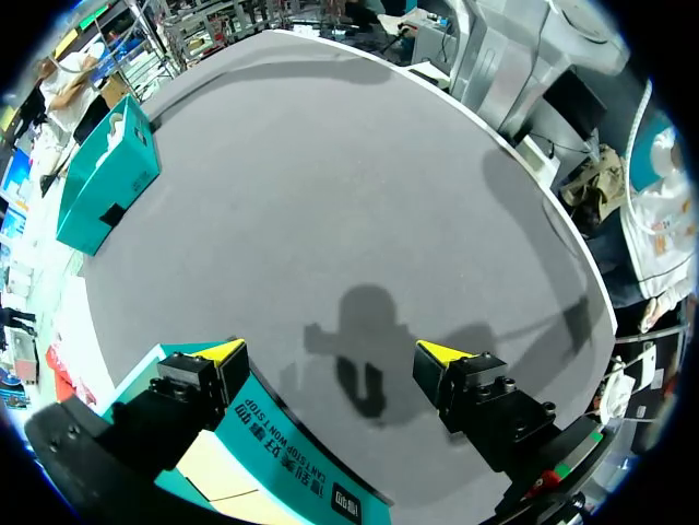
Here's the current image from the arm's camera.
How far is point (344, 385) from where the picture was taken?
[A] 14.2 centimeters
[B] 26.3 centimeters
B

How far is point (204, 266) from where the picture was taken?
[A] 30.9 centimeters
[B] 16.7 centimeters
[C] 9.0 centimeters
A

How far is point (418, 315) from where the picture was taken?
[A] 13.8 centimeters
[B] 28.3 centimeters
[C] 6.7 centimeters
B

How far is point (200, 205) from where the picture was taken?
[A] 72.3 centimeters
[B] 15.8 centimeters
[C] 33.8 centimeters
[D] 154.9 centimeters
C

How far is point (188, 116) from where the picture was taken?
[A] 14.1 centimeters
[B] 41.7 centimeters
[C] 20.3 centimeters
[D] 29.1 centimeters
B

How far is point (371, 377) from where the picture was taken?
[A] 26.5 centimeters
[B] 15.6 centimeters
A

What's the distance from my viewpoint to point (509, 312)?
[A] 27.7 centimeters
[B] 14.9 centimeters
A

